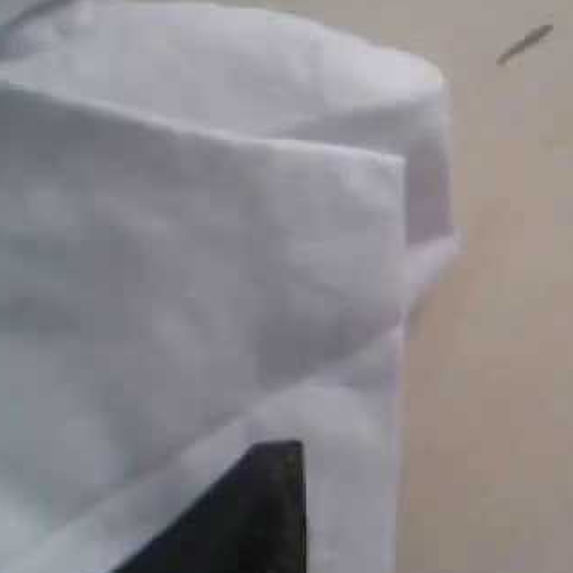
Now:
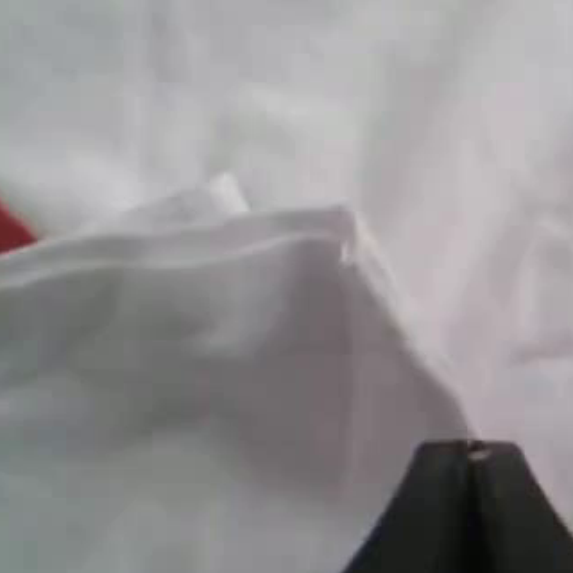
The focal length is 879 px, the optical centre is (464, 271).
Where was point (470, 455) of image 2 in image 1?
on the gripper
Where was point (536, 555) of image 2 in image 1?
on the gripper
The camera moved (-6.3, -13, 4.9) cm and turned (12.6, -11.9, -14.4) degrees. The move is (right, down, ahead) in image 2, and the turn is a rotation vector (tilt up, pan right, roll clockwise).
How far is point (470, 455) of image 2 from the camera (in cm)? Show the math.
Match in image 1: it moves with the camera, so can't triangulate
Depth ~ 11.0 cm
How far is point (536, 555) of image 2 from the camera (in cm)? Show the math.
Match in image 1: it moves with the camera, so can't triangulate
Depth ~ 8.6 cm
